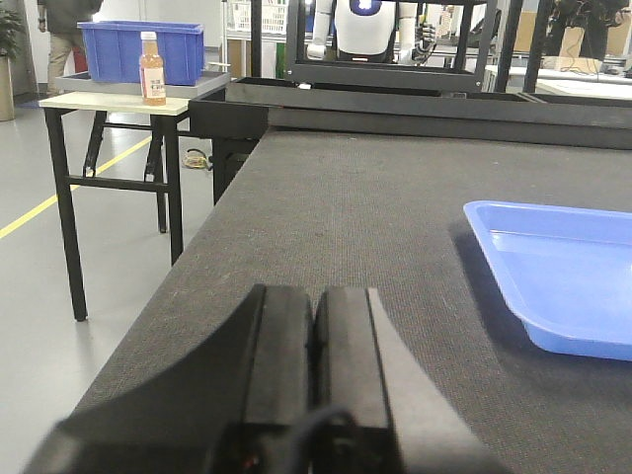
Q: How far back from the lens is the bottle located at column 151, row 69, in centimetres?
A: That's 117.9 centimetres.
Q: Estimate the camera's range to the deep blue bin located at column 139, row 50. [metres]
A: It's roughly 1.271 metres from the lens.
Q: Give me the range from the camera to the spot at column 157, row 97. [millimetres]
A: About 1207 millimetres.
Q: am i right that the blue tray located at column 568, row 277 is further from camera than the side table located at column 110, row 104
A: no
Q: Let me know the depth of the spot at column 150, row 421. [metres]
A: 0.064 metres.
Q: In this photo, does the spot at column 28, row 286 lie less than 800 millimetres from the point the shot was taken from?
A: no
